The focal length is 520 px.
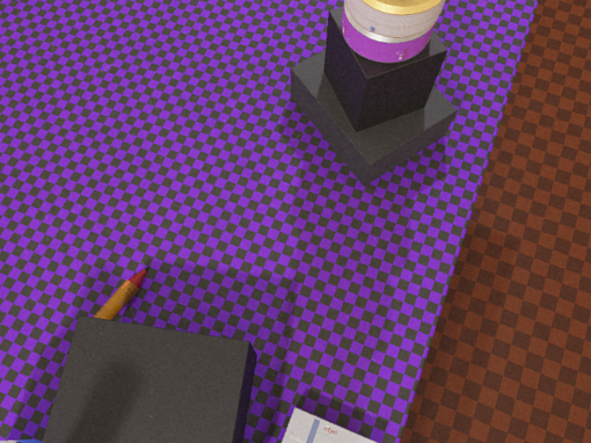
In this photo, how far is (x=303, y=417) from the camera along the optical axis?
485 millimetres

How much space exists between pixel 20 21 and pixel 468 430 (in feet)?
4.084

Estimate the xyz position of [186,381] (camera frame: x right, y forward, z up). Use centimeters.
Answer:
(-9.1, 42.8, -13.4)

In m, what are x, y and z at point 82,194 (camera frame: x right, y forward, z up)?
(-0.252, 0.599, 0.032)

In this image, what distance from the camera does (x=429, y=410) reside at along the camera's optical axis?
127.2 cm

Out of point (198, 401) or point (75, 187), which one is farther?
point (75, 187)

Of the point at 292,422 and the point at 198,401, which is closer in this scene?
the point at 198,401

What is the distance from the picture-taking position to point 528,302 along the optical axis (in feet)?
4.499

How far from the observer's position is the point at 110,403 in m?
0.421

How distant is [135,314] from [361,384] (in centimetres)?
24.7

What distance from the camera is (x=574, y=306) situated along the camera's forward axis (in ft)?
4.489

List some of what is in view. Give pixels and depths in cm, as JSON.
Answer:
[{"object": "marker", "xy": [121, 296], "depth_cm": 53.8}]

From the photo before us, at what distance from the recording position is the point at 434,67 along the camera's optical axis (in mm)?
508

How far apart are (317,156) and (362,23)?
0.651 ft

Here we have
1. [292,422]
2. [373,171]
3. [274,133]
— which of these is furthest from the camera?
[274,133]

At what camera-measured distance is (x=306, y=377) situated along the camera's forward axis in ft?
1.722

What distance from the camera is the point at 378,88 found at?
0.501m

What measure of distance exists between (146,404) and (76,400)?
0.195 ft
